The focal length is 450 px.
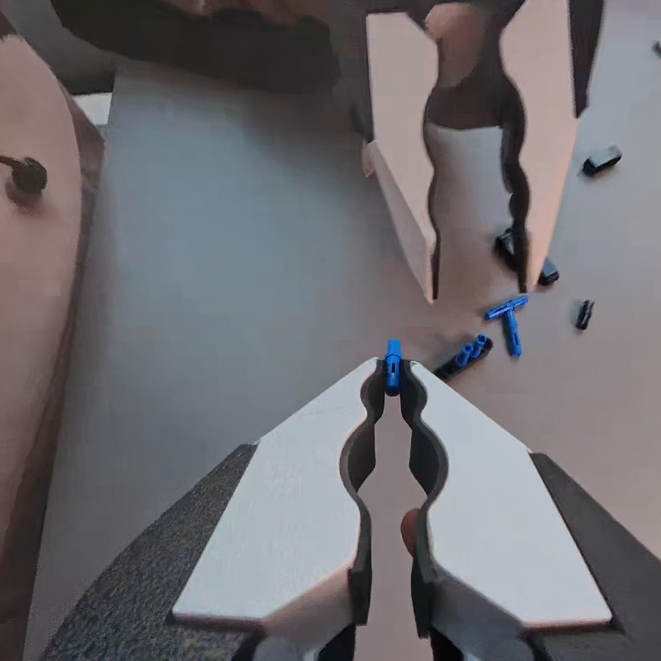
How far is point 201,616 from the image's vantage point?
0.061m

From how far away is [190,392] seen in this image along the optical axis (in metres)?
0.227

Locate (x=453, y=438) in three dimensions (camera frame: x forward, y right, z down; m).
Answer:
(0.093, 0.027, 0.024)

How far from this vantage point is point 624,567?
0.195 ft

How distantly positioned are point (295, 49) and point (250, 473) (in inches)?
11.14

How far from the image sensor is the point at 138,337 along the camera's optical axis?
0.794ft

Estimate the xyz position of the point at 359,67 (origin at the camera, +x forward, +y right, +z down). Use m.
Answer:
(0.182, 0.013, -0.092)

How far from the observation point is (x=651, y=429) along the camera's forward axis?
20.0 cm

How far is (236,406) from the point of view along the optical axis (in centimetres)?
22.3

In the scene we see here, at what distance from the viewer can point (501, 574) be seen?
0.200ft

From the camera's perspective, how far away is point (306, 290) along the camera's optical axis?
0.247 metres

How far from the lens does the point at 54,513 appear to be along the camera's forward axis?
0.678 ft

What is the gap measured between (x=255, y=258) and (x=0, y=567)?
0.177 m

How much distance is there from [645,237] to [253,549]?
0.909 ft

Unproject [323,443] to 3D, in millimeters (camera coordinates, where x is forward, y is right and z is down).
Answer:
(95, -1, 25)
